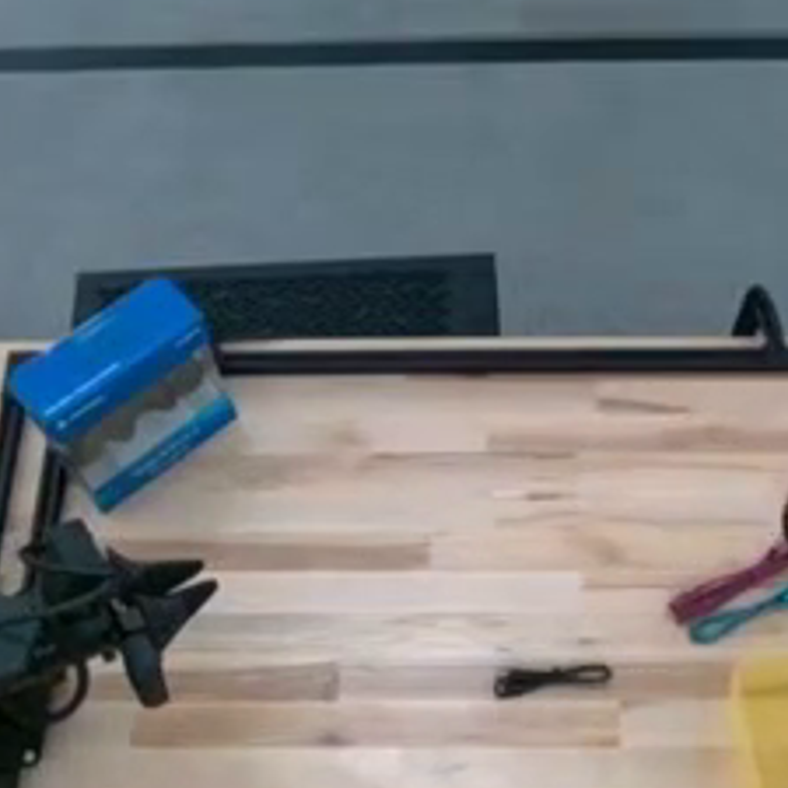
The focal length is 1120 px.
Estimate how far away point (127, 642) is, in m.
0.844
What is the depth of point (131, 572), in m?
0.921
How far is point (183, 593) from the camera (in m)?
0.911
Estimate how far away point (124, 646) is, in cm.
84.6
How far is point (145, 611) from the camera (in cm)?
87.0
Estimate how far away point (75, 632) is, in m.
0.868
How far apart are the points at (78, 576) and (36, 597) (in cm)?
6.1
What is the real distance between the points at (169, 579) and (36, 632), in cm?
12.4
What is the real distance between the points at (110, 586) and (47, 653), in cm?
8.2
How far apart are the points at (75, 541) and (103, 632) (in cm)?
7.9
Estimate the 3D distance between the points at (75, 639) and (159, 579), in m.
0.094
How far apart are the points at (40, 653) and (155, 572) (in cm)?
11.7
